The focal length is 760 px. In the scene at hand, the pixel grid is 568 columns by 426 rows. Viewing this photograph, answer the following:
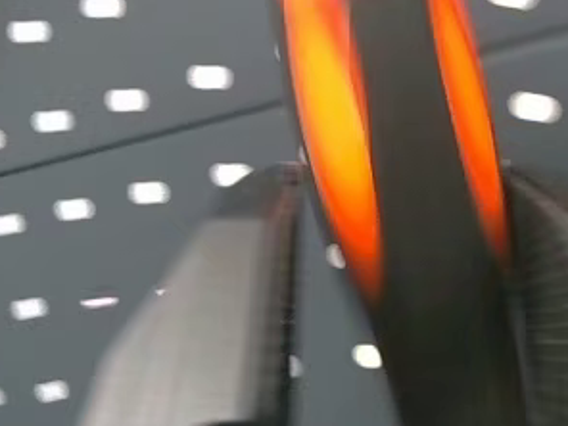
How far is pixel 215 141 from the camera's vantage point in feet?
0.541

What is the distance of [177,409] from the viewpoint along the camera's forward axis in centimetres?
6.2

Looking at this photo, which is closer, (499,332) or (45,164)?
(499,332)

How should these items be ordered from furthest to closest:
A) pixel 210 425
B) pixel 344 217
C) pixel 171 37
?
pixel 171 37, pixel 344 217, pixel 210 425

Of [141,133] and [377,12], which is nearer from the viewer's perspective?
[377,12]

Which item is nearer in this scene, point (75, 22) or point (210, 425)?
point (210, 425)

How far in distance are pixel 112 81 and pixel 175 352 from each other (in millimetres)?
114

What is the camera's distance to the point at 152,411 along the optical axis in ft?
0.204

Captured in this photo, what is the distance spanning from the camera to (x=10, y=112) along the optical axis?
17.8cm

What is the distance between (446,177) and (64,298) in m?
0.128

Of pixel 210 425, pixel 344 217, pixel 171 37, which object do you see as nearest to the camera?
pixel 210 425

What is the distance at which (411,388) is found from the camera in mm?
85

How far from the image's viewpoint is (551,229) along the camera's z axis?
2.95 inches

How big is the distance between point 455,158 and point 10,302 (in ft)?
0.462

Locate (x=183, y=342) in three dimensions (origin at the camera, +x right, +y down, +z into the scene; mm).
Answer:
(-8, 11, 67)

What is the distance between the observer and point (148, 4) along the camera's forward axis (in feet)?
0.529

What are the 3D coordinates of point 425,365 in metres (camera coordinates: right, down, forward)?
(0.015, 0.016, 0.083)

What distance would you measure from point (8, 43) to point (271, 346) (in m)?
0.133

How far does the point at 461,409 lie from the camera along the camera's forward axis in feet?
0.274

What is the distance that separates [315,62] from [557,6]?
0.073 metres

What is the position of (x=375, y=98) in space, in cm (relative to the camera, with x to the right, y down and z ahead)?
(1.0, -1.3, 8.2)

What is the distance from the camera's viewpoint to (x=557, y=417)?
7.7 cm
